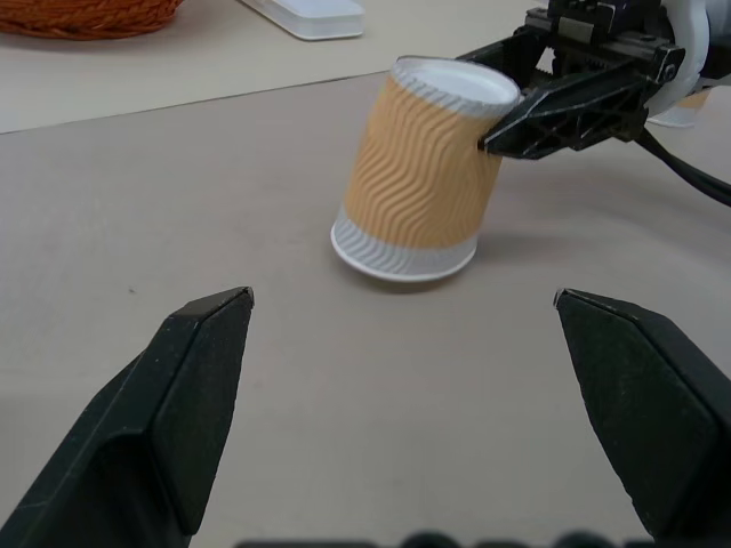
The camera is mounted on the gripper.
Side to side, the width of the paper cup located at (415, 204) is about 6cm.
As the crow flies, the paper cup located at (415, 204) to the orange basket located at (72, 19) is 36cm.
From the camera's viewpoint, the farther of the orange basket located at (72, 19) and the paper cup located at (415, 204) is the orange basket.
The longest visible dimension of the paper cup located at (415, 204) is 10cm.
